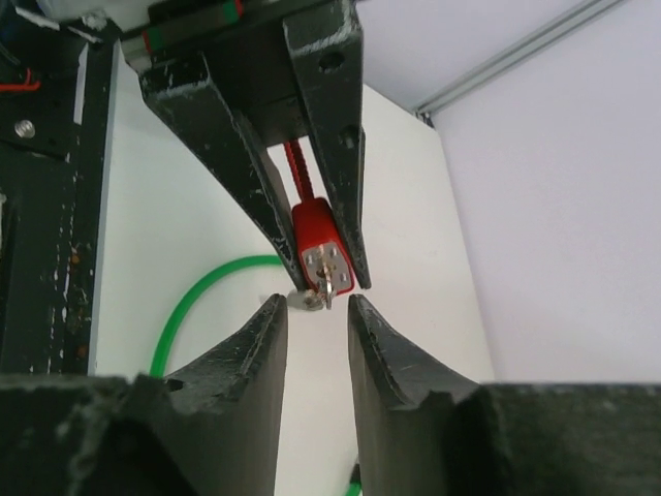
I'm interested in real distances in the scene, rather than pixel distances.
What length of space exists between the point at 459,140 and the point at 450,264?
302 millimetres

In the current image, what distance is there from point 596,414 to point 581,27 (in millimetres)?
1005

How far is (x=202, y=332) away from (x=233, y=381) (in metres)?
0.364

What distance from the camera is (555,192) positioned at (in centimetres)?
81.4

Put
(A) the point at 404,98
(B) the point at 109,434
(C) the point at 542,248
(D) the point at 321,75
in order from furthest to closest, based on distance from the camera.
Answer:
1. (A) the point at 404,98
2. (C) the point at 542,248
3. (D) the point at 321,75
4. (B) the point at 109,434

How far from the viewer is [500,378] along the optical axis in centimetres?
82.2

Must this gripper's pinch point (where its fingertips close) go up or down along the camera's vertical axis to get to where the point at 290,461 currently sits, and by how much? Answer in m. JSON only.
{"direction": "down", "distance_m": 0.196}

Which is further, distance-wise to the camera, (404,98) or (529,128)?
(404,98)

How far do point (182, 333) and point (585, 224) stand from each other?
68.8 centimetres

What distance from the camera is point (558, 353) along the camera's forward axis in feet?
2.509

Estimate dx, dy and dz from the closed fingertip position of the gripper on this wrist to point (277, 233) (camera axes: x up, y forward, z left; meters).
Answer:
(0.024, 0.028, 0.016)

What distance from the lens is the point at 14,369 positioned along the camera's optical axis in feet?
0.996

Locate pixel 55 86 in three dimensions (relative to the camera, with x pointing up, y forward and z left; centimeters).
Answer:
(14.4, 38.7, 24.6)

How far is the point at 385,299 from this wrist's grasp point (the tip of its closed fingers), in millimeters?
515

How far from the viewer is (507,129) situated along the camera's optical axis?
0.898 metres

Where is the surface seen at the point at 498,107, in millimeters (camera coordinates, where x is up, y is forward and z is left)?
(288, 921, -344)

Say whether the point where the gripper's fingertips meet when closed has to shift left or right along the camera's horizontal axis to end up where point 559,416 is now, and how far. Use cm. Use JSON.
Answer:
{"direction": "right", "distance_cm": 2.2}

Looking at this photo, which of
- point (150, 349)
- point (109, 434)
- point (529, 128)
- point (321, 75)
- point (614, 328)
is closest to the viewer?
point (109, 434)

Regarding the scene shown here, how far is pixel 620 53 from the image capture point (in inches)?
30.54

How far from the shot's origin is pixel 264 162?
6.43 inches

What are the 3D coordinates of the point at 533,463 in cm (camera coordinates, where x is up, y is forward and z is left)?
(-1.5, 3.1, -1.4)

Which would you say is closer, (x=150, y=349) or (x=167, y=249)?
(x=150, y=349)

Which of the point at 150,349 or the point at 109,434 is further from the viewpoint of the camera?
the point at 150,349

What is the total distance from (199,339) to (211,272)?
0.070m

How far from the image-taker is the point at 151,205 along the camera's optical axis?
0.428m

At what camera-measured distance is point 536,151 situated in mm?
849

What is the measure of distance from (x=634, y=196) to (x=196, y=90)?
31.58 inches
